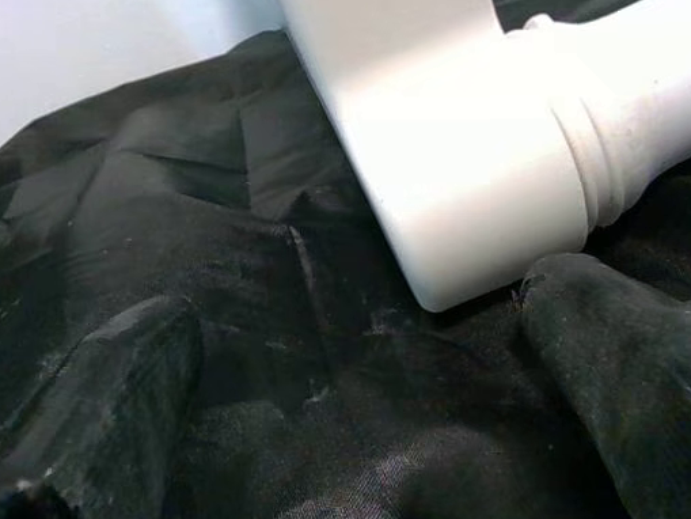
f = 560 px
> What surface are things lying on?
They are lying on a wrinkled black cloth.
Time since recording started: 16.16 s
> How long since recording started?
16.16 s
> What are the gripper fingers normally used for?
Grasping and holding objects
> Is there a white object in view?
Yes, there is a smooth white object at the upper right.
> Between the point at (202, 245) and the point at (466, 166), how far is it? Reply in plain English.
roughly 90 millimeters
